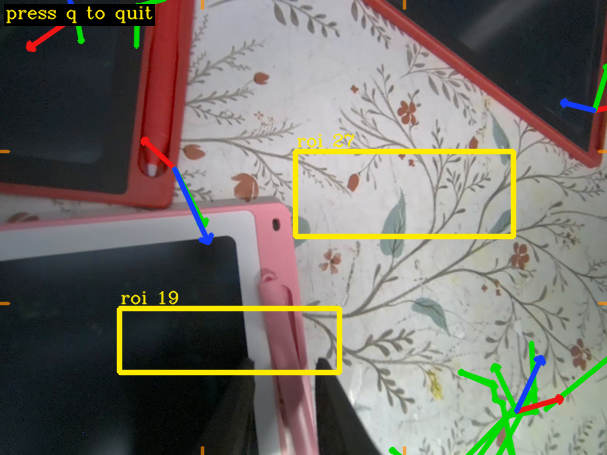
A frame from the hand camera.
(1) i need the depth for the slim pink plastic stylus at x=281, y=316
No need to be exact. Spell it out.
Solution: ten centimetres
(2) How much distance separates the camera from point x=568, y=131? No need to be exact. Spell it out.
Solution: eighteen centimetres
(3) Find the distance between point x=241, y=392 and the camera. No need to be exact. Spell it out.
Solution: eight centimetres
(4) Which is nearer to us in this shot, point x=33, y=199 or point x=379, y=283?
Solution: point x=33, y=199
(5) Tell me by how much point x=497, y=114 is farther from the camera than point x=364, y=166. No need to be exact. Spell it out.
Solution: four centimetres
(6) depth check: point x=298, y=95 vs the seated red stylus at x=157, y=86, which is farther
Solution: point x=298, y=95
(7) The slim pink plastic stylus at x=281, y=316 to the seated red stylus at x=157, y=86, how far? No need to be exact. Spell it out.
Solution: ten centimetres
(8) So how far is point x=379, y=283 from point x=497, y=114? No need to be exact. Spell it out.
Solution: thirteen centimetres
